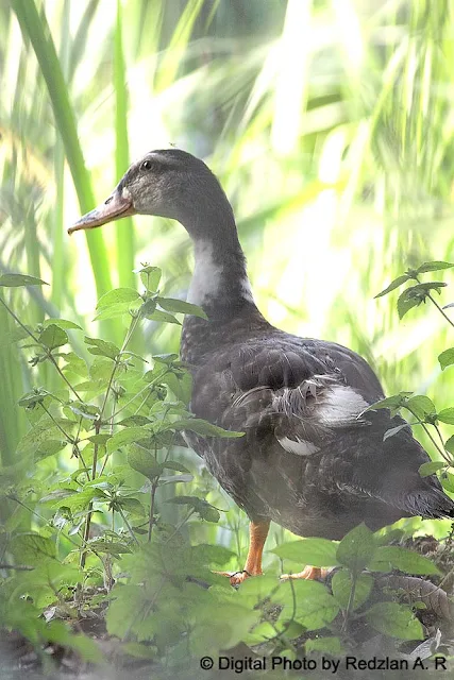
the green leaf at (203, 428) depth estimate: 996 mm
